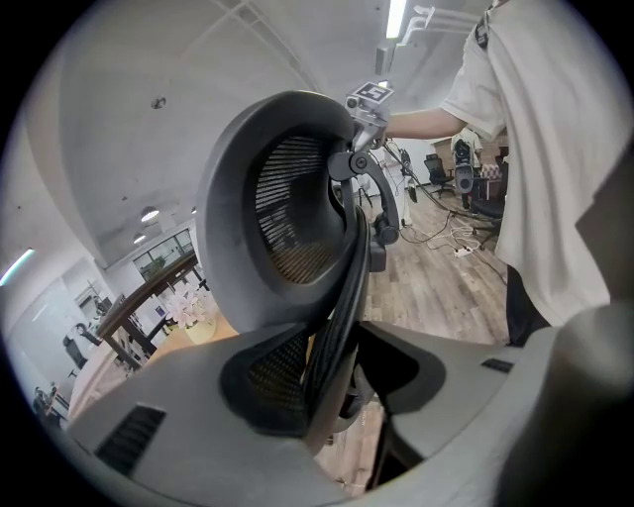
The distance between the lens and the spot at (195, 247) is 22.0 in.
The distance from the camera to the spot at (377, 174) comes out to 8.4 in.
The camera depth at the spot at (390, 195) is 8.8 in.
